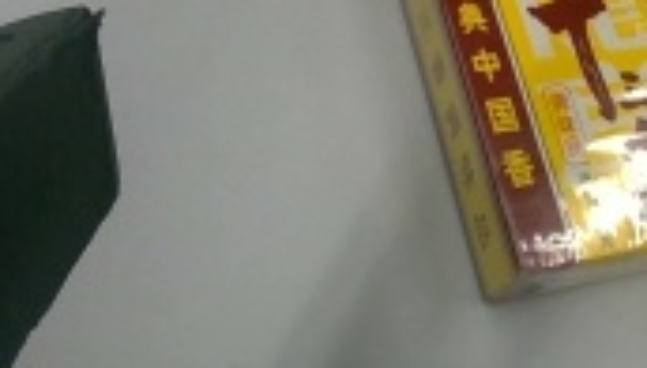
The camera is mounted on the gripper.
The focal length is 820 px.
- depth to the box located at (562, 35): 16.5 centimetres
- sensor-to-surface at (438, 43) distance: 16.8 centimetres
- range the box located at (562, 35) to the surface at (637, 343): 6.5 centimetres
- direct distance the surface at (438, 43)–the surface at (329, 107): 2.7 centimetres
- the surface at (637, 343) z distance from camera: 16.6 centimetres
